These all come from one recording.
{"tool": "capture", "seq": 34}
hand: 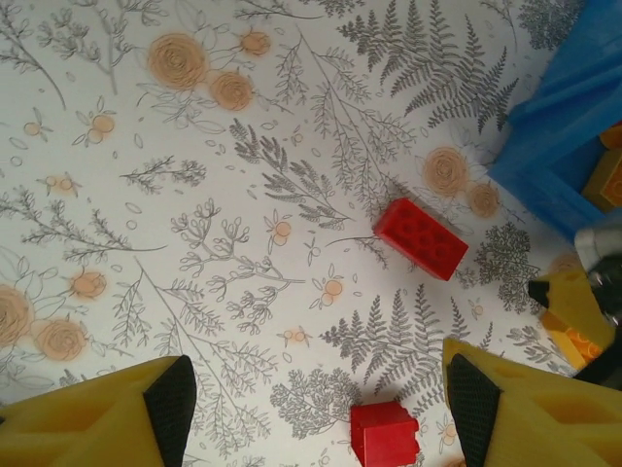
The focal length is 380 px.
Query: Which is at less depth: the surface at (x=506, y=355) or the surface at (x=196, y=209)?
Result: The surface at (x=196, y=209).
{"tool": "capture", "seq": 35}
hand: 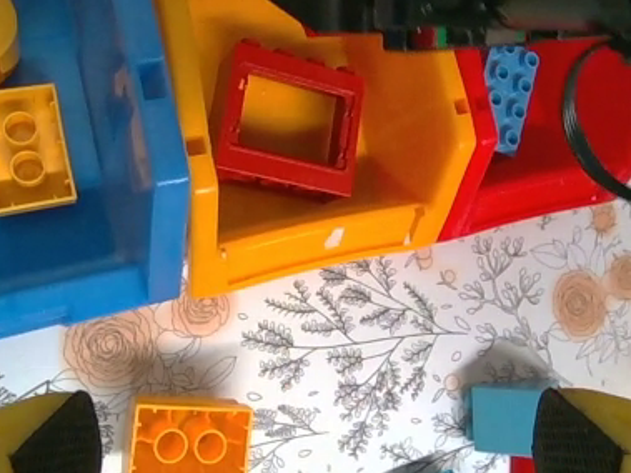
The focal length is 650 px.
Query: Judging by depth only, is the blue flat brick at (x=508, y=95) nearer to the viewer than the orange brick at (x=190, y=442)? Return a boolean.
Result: False
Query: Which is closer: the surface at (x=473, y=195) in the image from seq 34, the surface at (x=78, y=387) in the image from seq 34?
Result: The surface at (x=78, y=387) in the image from seq 34.
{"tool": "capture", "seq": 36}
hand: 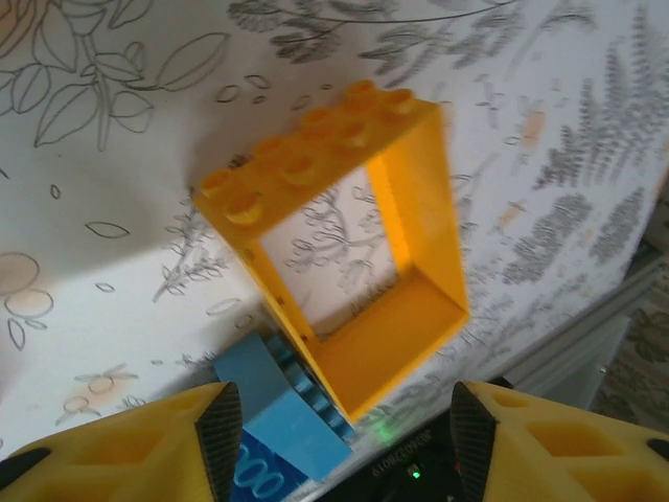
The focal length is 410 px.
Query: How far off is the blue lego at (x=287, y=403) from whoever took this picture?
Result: 12.9 centimetres.
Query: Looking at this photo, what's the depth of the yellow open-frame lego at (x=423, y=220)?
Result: 14.3 centimetres.
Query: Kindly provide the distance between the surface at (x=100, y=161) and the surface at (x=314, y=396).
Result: 9.9 centimetres.
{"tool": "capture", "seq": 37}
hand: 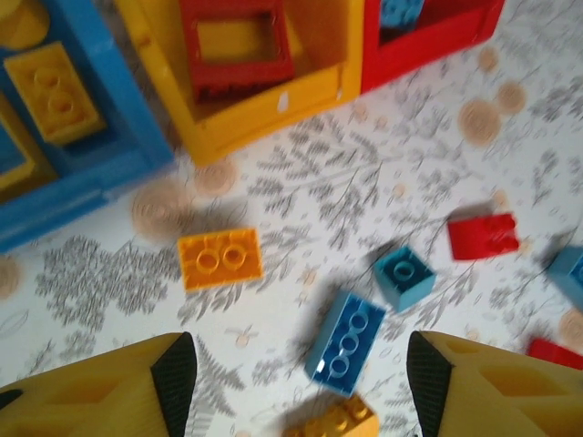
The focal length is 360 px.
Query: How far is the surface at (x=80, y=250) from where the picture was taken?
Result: 22.4 centimetres.
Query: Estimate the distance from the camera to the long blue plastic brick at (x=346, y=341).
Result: 24.2 centimetres.
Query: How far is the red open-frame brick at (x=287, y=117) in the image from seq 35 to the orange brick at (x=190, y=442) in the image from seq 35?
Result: 15.4 centimetres.
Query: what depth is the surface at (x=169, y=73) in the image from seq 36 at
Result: 9.6 centimetres.
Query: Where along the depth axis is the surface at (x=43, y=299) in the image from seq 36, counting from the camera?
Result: 10.5 centimetres.
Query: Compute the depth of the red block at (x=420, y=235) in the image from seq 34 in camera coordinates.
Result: 27.7 centimetres.
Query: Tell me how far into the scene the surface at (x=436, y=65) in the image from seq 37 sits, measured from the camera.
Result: 28.8 centimetres.
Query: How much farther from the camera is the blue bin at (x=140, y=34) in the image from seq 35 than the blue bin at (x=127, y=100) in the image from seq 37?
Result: 3.6 centimetres.
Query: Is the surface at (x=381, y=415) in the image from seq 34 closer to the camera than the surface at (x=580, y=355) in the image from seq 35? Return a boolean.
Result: True
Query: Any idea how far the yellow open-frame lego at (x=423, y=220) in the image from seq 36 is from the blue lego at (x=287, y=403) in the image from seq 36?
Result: 7.6 centimetres.
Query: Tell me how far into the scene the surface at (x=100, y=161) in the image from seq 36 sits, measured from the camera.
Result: 9.7 centimetres.
